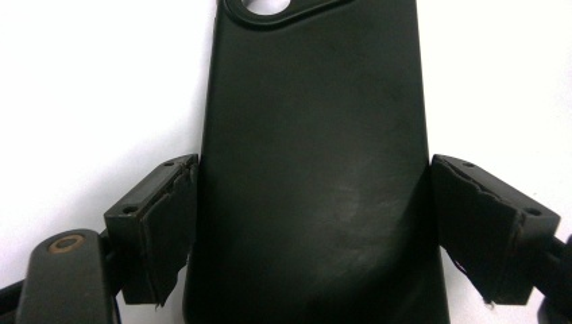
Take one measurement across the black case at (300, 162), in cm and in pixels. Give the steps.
True size ≈ 6.5 cm
Endpoints: (201, 162), (426, 162)
Size in the image = 426 - 201 = 225 px
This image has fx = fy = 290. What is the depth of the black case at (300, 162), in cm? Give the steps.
Distance from the camera = focal length · true size / size in the image = 290 · 6.5 / 225 = 8.4 cm
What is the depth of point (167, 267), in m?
0.067
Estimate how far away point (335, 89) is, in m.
0.089
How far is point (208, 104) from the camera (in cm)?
9.0
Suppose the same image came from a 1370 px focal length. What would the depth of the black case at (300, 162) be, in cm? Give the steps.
Distance from the camera = focal length · true size / size in the image = 1370 · 6.5 / 225 = 39.6 cm
